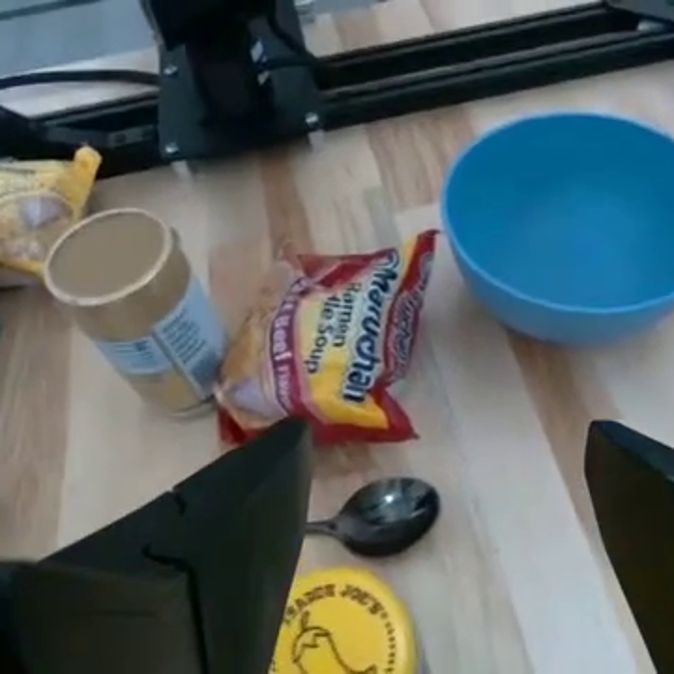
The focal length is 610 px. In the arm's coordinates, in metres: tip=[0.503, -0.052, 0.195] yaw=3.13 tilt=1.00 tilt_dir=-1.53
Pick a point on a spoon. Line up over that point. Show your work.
Spoon: pixel (388, 513)
Where the gripper would land: (457, 654)
Offset right in the image ~ -0.030 m
Offset up in the image ~ 0.057 m
Image right, in the arm's axes = (cos(yaw), sin(yaw)) = (cos(3.13), sin(3.13)) = (-1.000, 0.012)
Image up, in the arm's axes = (-sin(yaw), cos(yaw)) = (-0.012, -1.000)
Move = offset right * image right + offset up * image up = -0.030 * (-1.000, 0.012) + 0.057 * (-0.012, -1.000) = (0.029, -0.057) m
Target = tip + move = (0.503, -0.052) + (0.029, -0.057) = (0.532, -0.109) m
Distance to move = sqrt(0.029**2 + (-0.057)**2) = 0.064 m
Lined up before moving (within 0.02 m)? 0.064 >= 0.02, so no
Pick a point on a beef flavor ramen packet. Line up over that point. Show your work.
Beef flavor ramen packet: pixel (317, 358)
Where the gripper would land: (457, 654)
Offset right in the image ~ -0.062 m
Offset up in the image ~ 0.124 m
Image right, in the arm's axes = (cos(yaw), sin(yaw)) = (cos(3.13), sin(3.13)) = (-1.000, 0.012)
Image up, in the arm's axes = (-sin(yaw), cos(yaw)) = (-0.012, -1.000)
Move = offset right * image right + offset up * image up = -0.062 * (-1.000, 0.012) + 0.124 * (-0.012, -1.000) = (0.061, -0.125) m
Target = tip + move = (0.503, -0.052) + (0.061, -0.125) = (0.564, -0.177) m
Distance to move = sqrt(0.061**2 + (-0.125)**2) = 0.139 m
Lined up before moving (within 0.02 m)? 0.139 >= 0.02, so no
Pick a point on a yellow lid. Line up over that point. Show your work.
Yellow lid: pixel (347, 635)
Where the gripper would land: (457, 654)
Offset right in the image ~ -0.033 m
Offset up in the image ~ -0.013 m, ignoring height (the point only appears above the landing spot because of the viewpoint)
Image right, in the arm's axes = (cos(yaw), sin(yaw)) = (cos(3.13), sin(3.13)) = (-1.000, 0.012)
Image up, in the arm's axes = (-sin(yaw), cos(yaw)) = (-0.012, -1.000)
Move = offset right * image right + offset up * image up = -0.033 * (-1.000, 0.012) + (-0.013) * (-0.012, -1.000) = (0.033, 0.013) m
Target = tip + move = (0.503, -0.052) + (0.033, 0.013) = (0.536, -0.039) m
Distance to move = sqrt(0.033**2 + 0.013**2) = 0.035 m
Lined up before moving (within 0.02 m)? 0.035 >= 0.02, so no
